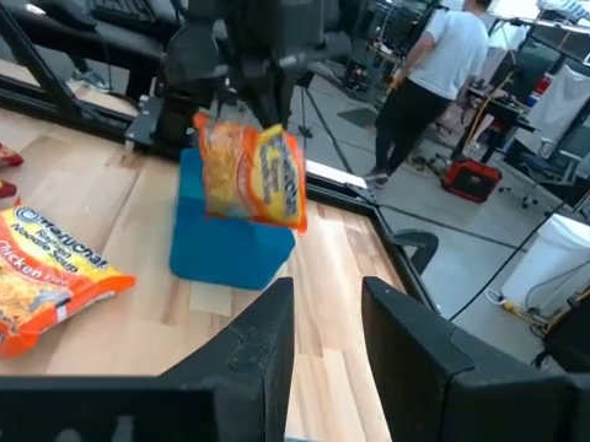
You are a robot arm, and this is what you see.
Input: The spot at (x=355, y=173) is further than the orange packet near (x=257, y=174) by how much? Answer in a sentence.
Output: Measured from the camera, the spot at (x=355, y=173) sits behind the orange packet near (x=257, y=174) by 9.6 feet.
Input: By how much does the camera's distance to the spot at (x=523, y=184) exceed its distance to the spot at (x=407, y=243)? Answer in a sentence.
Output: Along the optical axis, the spot at (x=523, y=184) lies beyond the spot at (x=407, y=243) by 12.1 feet.
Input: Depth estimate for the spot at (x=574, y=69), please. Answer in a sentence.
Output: The camera sees the spot at (x=574, y=69) at a depth of 12.3 feet.
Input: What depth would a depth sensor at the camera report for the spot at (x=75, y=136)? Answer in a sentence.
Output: The spot at (x=75, y=136) appears at a camera distance of 1.8 feet.
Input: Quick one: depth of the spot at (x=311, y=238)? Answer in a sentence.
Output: From the viewpoint of this photo, the spot at (x=311, y=238) is 1.9 feet away.
